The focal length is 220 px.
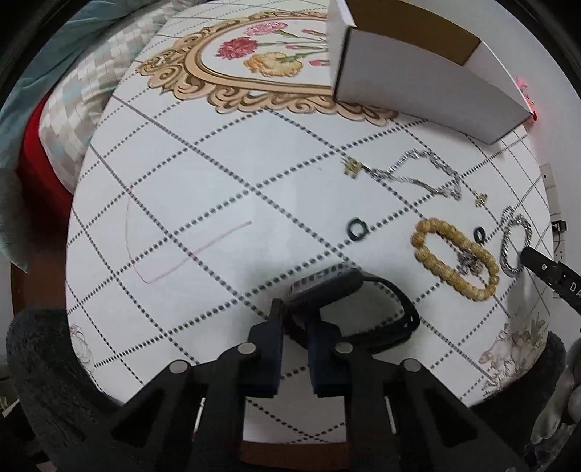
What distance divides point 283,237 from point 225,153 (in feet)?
0.235

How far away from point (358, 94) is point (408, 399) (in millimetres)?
188

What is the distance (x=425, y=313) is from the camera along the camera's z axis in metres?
0.128

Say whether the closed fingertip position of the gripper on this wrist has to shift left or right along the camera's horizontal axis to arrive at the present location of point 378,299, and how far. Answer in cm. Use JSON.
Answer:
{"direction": "right", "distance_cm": 5.4}

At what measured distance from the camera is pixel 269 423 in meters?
0.119

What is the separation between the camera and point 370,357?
7.2cm

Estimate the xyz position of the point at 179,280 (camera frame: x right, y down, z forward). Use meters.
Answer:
(-0.074, 0.022, 0.130)

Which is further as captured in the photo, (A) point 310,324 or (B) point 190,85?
(B) point 190,85

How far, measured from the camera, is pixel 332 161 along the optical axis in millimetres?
139

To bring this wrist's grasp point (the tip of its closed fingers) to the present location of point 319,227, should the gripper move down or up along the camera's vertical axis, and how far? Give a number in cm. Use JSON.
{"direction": "up", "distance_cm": 4.7}

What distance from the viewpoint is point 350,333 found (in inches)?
5.02

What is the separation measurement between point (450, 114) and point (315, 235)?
6.28 inches

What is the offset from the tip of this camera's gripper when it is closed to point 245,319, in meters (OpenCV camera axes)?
(-0.028, 0.009, -0.002)

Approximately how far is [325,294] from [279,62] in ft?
0.649

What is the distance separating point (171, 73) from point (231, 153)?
14.2cm

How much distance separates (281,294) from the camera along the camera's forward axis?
13.0 cm

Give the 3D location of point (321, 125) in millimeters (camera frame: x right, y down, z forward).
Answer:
(21, -88, 142)

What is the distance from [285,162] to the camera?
0.456 feet

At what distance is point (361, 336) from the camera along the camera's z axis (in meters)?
0.124

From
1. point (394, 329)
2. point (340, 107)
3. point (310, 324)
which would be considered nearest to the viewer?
point (310, 324)

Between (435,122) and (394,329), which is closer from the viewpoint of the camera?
(394,329)

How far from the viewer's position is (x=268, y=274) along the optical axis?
13.1cm

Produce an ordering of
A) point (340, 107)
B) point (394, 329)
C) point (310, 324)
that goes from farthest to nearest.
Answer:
point (340, 107)
point (394, 329)
point (310, 324)

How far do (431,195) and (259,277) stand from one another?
13.4cm

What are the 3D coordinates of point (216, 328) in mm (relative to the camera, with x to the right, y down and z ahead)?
(-47, 51, 127)

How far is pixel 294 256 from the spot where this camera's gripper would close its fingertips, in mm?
30
